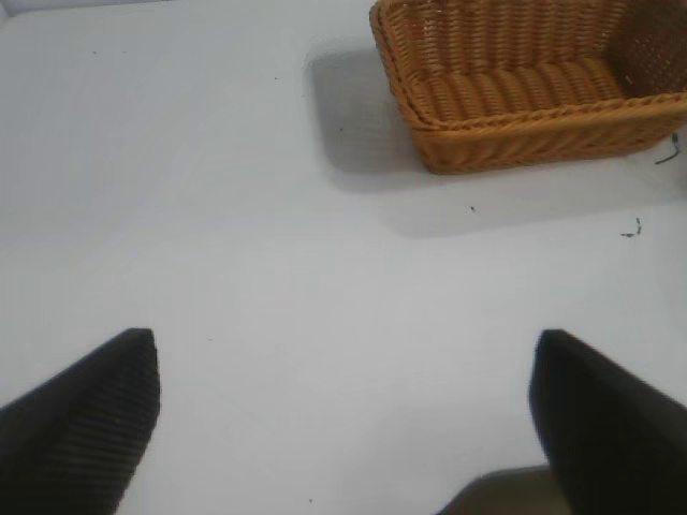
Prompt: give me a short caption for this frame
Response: Empty wicker basket on white table

Prompt: How far from the camera would you say the basket at (x=516, y=118) is?
Response: Approx. 37.3 cm.

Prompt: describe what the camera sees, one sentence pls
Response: An empty brown woven basket sits near the top right of a mostly bare white surface with a few dark marks, and dark blurry gripper fingers show at the lower left and right.

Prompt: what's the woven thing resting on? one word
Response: Table

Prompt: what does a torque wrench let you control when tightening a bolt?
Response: How much torque is applied

